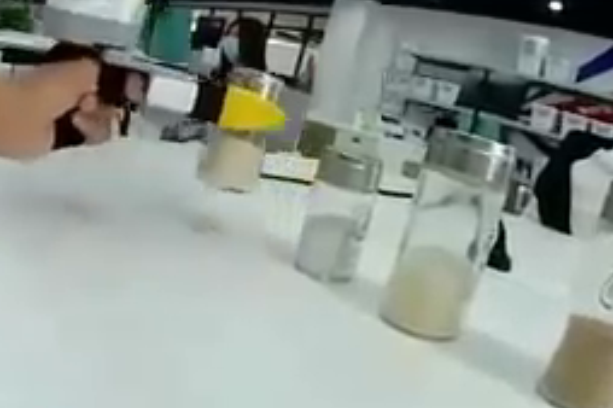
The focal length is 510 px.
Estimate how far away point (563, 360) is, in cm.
24.2
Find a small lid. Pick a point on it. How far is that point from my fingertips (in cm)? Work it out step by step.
Where the fingertips would meet: at (378, 405), depth: about 12.8 cm
Small lid: at (479, 160), depth: about 27.4 cm
Ahead = object depth - fingertip depth = 27.4 - 12.8 = 14.6 cm
Right of the fingertips: about 6.7 cm
Down from the fingertips: about -7.6 cm
Straight-line distance = sqrt(ahead^2 + right^2 + down^2) = sqrt(14.6^2 + 6.7^2 + (-7.6)^2) = 17.8 cm
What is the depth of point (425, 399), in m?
0.223
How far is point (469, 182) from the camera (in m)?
0.276
